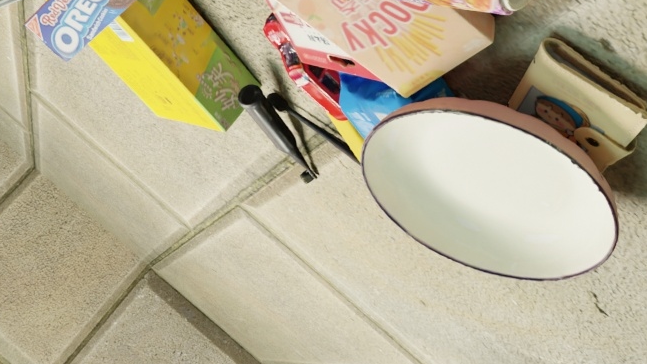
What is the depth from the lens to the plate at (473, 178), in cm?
67.4
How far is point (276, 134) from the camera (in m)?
0.997
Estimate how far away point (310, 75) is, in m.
0.781
